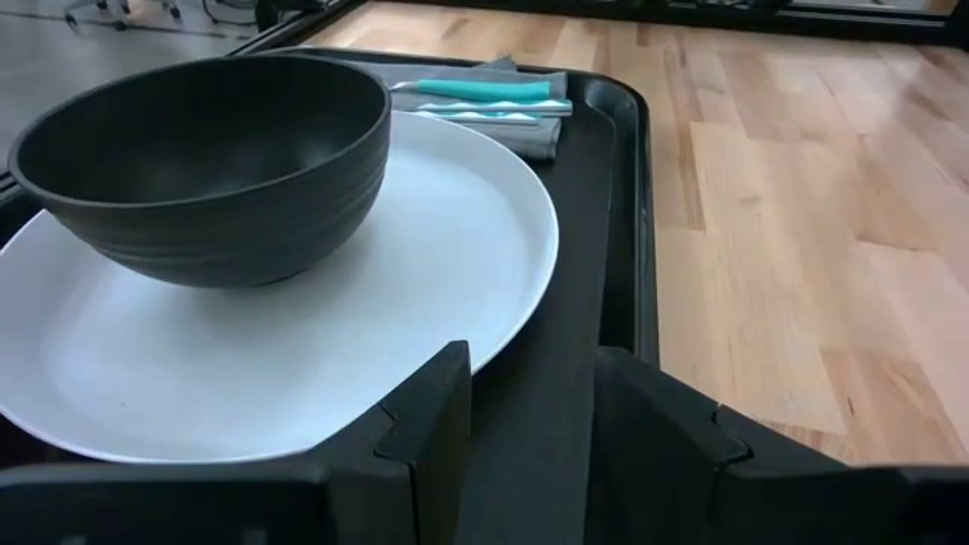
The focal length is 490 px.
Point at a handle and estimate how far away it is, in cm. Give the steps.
Pixel: (448, 88)
Edge pixels: (416, 89), (550, 92)
Size in pixels = √((550 − 416)² + (92 − 89)²) = 134 px
Real size ≈ 8.9 cm
Distance = focal length × real size ÷ size in pixels = 490 × 8.9 ÷ 134 = 32.5 cm
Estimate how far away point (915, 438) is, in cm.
16.3
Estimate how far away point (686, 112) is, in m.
0.312
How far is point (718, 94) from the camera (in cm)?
33.0
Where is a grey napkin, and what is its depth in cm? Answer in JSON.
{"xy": [530, 141], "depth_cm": 28.2}
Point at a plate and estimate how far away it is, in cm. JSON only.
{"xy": [162, 373], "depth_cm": 18.4}
